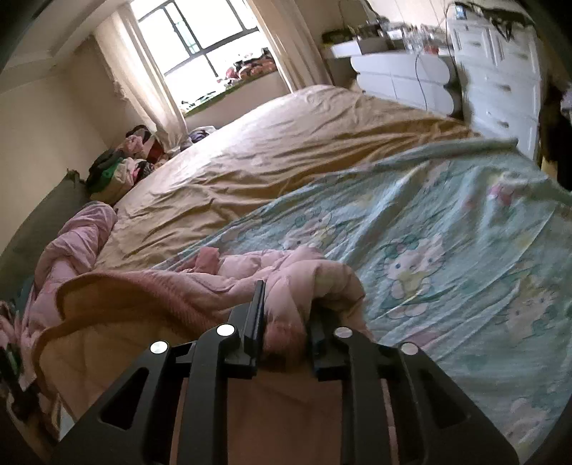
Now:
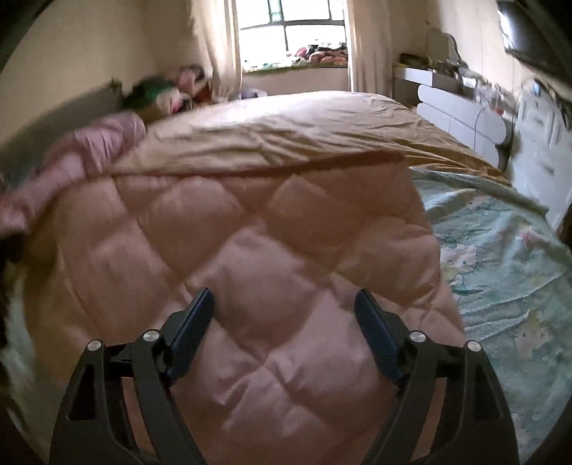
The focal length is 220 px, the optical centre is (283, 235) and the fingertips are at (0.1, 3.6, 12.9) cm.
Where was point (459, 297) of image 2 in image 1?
[428, 305]
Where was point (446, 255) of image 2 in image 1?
[407, 261]
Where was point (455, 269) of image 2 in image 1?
[420, 274]
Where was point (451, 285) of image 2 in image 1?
[416, 297]
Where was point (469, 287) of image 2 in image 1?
[439, 289]
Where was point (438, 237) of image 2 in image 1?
[394, 244]
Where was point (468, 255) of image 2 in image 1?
[433, 249]
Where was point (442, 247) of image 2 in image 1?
[401, 254]
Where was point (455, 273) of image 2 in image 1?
[420, 279]
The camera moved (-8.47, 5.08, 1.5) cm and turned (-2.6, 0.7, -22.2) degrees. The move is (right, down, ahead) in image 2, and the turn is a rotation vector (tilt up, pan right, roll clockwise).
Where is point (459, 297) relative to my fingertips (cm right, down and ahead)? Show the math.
Match in image 1: (428, 305)
Lens distortion: too large to triangulate
Depth by eye ≈ 18.5 cm
Right of the camera ≈ 20.2 cm
Down from the camera ≈ 7.2 cm
Offset = (right, down, depth) - fingertips = (20.2, 7.2, 18.5) - (0.1, 3.6, 12.9) = (20.1, 3.6, 5.6) cm
Would closing now pinch that exact spot? no
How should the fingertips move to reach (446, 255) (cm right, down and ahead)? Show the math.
Match in image 1: (407, 261)
Lens distortion: too large to triangulate
Depth by eye ≈ 23.1 cm
Right of the camera ≈ 21.5 cm
Down from the camera ≈ 2.7 cm
Offset = (right, down, depth) - fingertips = (21.5, 2.7, 23.1) - (0.1, 3.6, 12.9) = (21.4, -0.9, 10.2) cm
Would closing now pinch that exact spot? no
